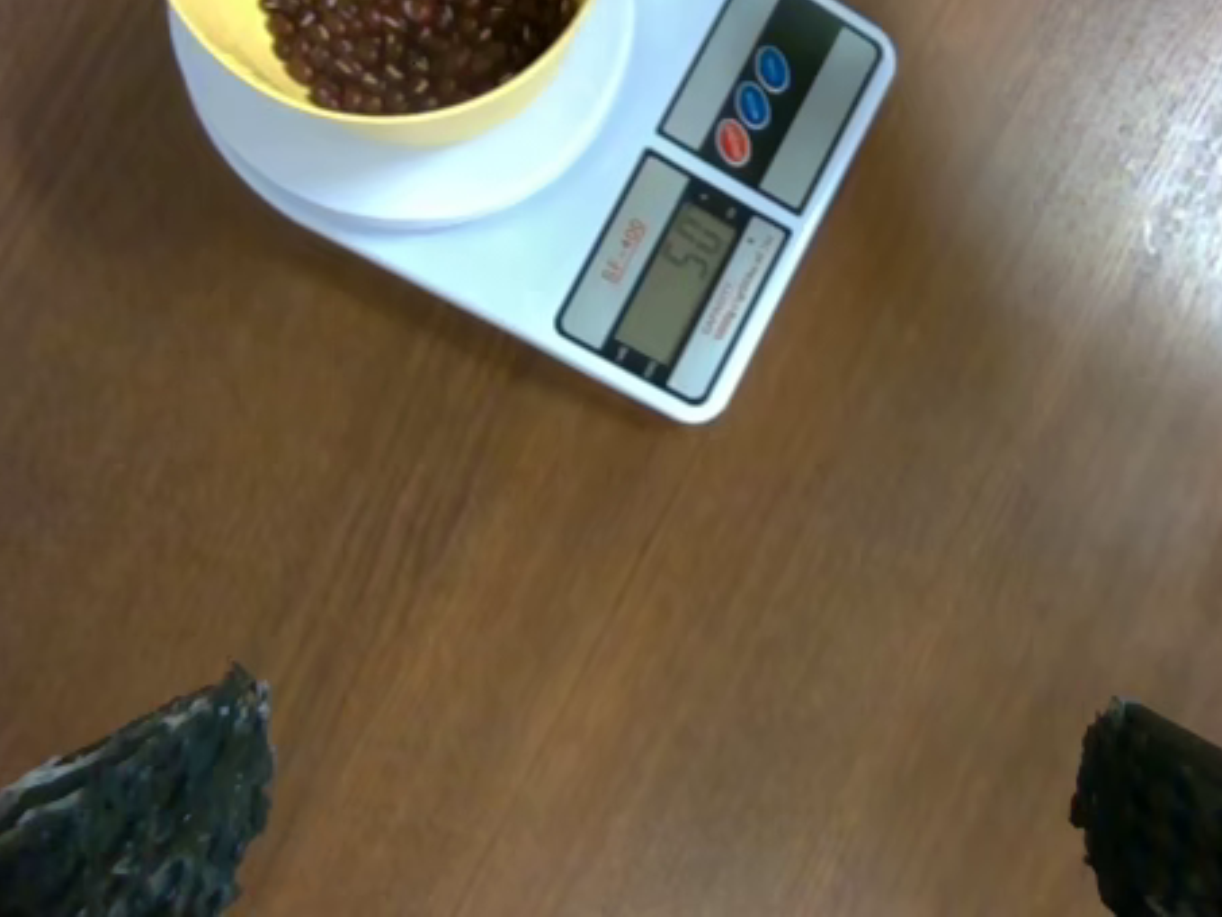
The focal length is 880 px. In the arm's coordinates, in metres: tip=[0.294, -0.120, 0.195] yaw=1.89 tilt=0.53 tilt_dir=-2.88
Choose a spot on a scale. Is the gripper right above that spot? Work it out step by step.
Scale: at (608, 227)
Going straight down, the gripper lands at: (665, 577)
Error right in the picture ≈ -0.020 m
Error up in the picture ≈ 0.115 m
Picture right, in the arm's axes = (cos(yaw), sin(yaw)) = (cos(1.89), sin(1.89)) = (-0.314, 0.949)
Picture up, in the arm's axes = (-sin(yaw), cos(yaw)) = (-0.949, -0.314)
Move = error right × picture right + error up × picture up = -0.020 × (-0.314, 0.949) + 0.115 × (-0.949, -0.314) = (-0.103, -0.055) m
New position = tip + move = (0.294, -0.120) + (-0.103, -0.055) = (0.191, -0.175) m
Distance to move = √((-0.103)² + (-0.055)²) = 0.117 m
Lined up (within 0.02 m)? 0.117 ≥ 0.02, so no
